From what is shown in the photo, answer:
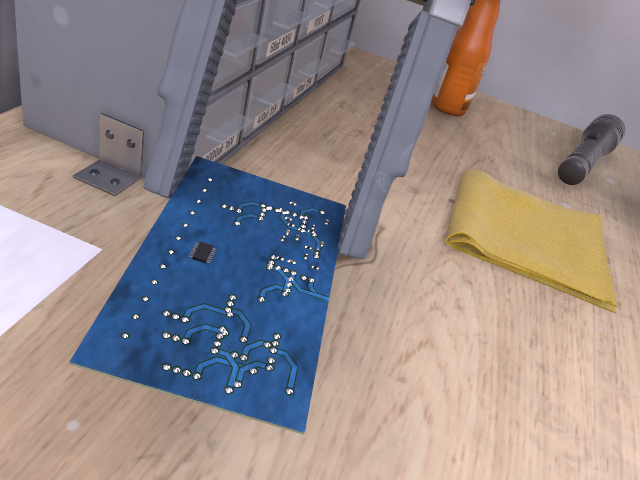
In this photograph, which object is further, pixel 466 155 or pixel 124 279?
pixel 466 155

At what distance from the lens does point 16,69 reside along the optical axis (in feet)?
1.762

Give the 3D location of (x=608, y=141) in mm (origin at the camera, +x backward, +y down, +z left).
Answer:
(-731, -120, -353)

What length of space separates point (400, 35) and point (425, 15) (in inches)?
32.63

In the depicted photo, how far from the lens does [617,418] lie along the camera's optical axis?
40.2 cm

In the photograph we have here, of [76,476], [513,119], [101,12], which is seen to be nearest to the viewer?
[76,476]

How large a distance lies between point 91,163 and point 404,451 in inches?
13.31

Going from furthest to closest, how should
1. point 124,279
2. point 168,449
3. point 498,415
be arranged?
point 498,415, point 168,449, point 124,279

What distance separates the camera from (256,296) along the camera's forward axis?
209 millimetres

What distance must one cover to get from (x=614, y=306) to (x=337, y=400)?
0.283 metres

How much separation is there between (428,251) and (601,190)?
0.980 feet

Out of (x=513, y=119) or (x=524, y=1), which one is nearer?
(x=513, y=119)

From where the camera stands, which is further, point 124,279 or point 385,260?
point 385,260

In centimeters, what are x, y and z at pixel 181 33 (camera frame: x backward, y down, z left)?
(-22.3, -7.7, 5.2)

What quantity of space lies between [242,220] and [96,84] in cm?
28.9

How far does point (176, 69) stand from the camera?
0.225 meters

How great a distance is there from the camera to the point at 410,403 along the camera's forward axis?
371 millimetres

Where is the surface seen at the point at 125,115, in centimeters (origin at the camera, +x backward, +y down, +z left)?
(-46.9, -9.8, 15.3)

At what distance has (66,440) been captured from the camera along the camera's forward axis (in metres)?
0.301

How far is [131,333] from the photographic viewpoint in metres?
0.182

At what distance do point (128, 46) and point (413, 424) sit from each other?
12.92 inches

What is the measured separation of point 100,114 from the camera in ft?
1.554

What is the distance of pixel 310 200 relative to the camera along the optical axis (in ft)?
0.862
